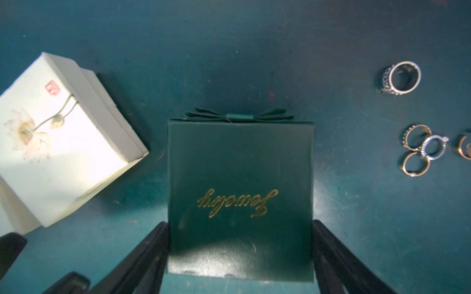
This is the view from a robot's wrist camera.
the lid z-depth: 9 cm
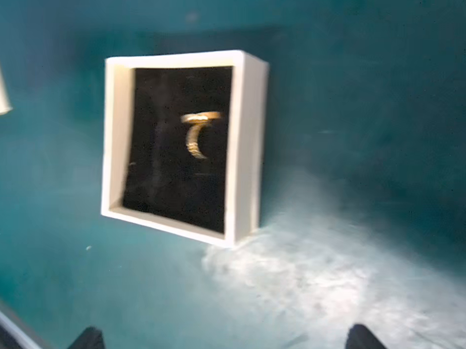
the white box z-depth: 16 cm
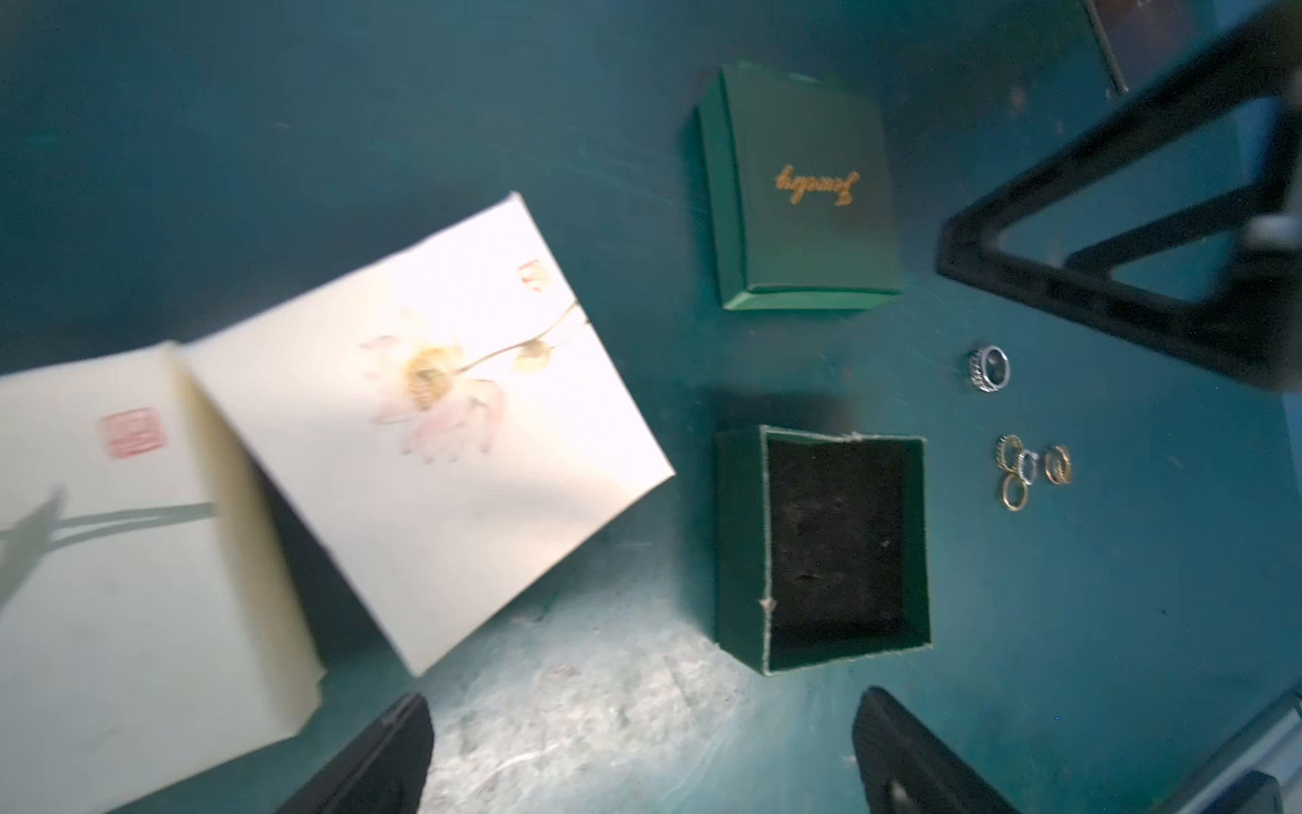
the lift-off lid box z-depth: 17 cm
